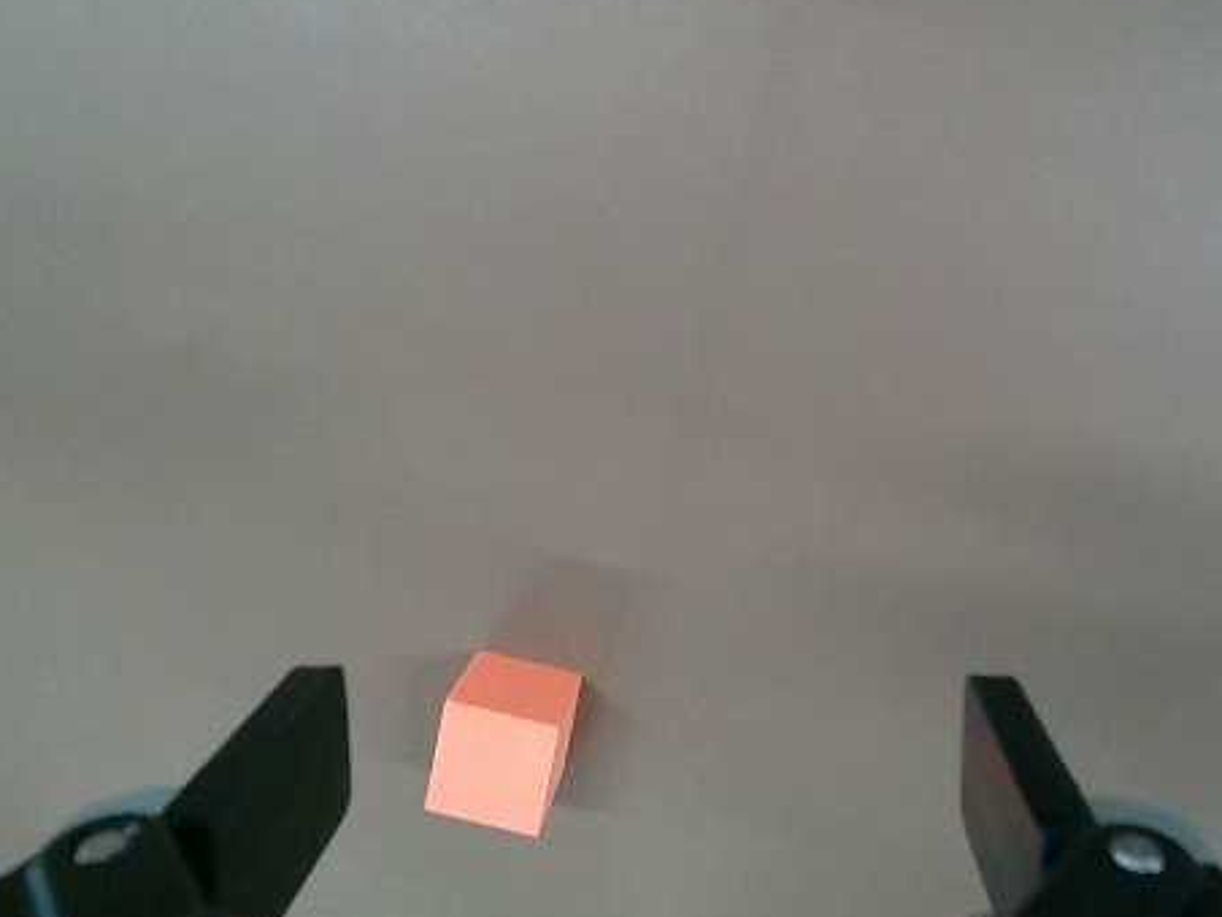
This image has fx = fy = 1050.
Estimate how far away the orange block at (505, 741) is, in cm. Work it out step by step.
Physical size ≈ 6.3 cm
Edges: (442, 726), (562, 756)
Size in pixels = √((562 − 442)² + (756 − 726)²) = 124 px
Distance from the camera = focal length × physical size / size in pixels = 1050 × 6.3 / 124 = 53.3 cm
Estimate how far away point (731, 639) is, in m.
0.575
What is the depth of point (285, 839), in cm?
12.9
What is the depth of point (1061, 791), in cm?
11.5
